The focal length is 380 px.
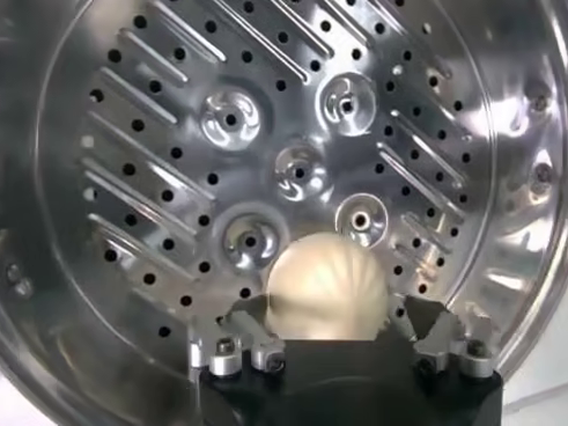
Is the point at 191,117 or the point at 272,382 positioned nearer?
the point at 272,382

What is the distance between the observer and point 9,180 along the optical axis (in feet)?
0.589

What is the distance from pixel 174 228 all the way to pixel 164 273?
1.05 inches

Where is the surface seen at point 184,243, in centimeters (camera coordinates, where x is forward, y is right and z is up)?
(22.6, -5.7, -1.8)

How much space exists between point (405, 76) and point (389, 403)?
0.195 m

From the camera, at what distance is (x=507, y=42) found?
0.209m

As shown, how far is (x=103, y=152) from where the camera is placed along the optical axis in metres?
0.212

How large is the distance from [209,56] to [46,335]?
16.0 cm

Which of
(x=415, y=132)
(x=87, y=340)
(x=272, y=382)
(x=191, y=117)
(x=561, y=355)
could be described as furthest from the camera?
(x=561, y=355)

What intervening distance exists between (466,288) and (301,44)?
0.634 feet

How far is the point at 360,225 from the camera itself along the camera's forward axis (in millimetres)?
247

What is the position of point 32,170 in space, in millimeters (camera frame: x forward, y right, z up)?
(191, -119, 20)

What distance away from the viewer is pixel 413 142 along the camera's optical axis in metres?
0.244

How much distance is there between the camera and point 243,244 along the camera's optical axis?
0.766 feet

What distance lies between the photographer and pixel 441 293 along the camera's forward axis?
0.257m

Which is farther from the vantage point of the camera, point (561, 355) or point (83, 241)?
point (561, 355)

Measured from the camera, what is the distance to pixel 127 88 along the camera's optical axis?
8.31 inches

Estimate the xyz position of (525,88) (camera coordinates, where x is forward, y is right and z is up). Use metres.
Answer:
(0.212, 0.144, 0.074)

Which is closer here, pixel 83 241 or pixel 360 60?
pixel 83 241

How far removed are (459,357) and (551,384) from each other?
0.463 metres

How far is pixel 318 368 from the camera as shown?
14.5 centimetres

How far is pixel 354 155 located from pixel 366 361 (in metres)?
0.133

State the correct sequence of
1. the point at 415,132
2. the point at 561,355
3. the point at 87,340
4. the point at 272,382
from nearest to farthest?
the point at 272,382, the point at 87,340, the point at 415,132, the point at 561,355
